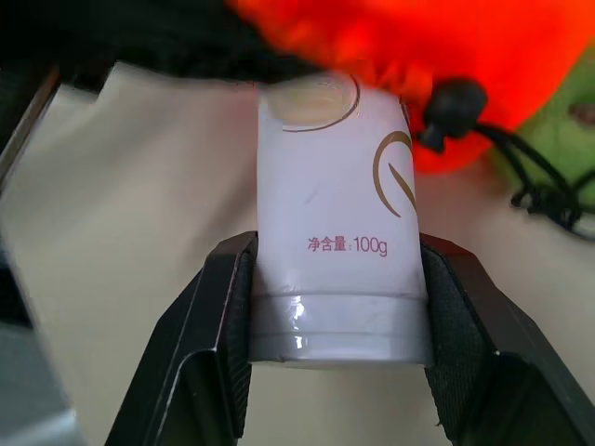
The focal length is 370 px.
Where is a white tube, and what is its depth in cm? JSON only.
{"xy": [339, 295], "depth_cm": 7.2}
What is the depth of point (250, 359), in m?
0.076
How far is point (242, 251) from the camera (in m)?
0.083
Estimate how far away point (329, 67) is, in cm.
9.0
